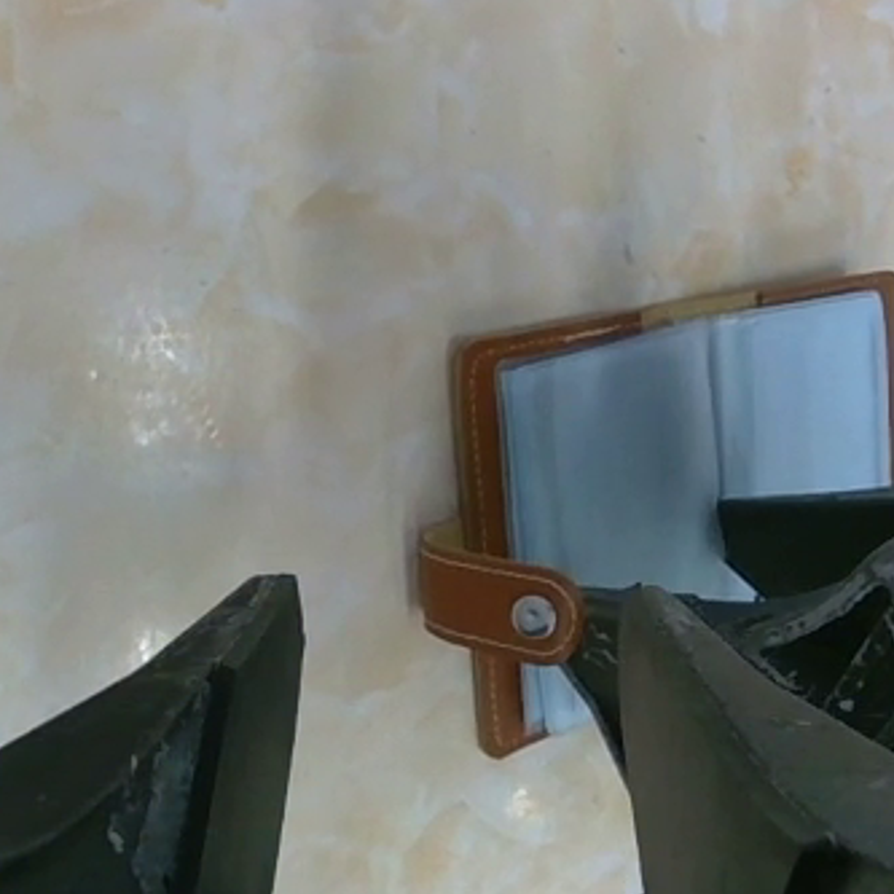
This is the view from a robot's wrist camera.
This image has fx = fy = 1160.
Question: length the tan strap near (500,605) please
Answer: 3.9 cm

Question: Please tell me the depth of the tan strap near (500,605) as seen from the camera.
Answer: 25.0 cm

